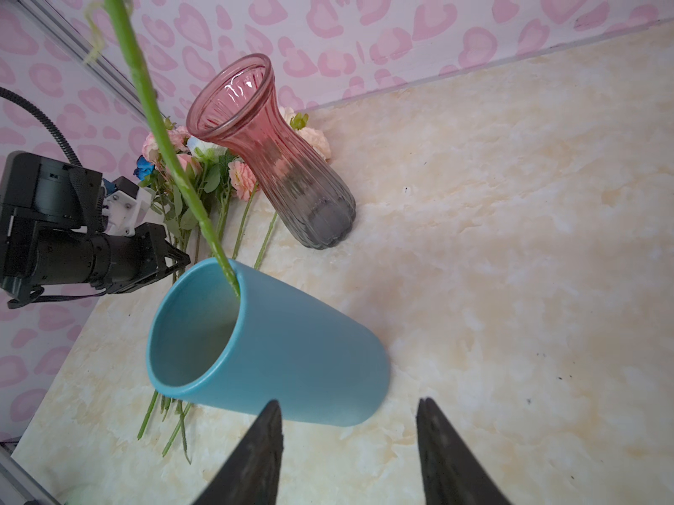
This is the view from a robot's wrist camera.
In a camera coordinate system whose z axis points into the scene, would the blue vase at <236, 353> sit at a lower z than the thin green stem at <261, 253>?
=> yes
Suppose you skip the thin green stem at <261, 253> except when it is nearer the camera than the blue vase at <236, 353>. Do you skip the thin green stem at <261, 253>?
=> yes
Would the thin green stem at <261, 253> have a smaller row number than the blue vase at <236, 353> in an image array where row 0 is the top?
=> yes
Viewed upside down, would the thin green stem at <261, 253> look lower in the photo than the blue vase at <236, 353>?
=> yes
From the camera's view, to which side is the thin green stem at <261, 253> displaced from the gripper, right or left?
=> left
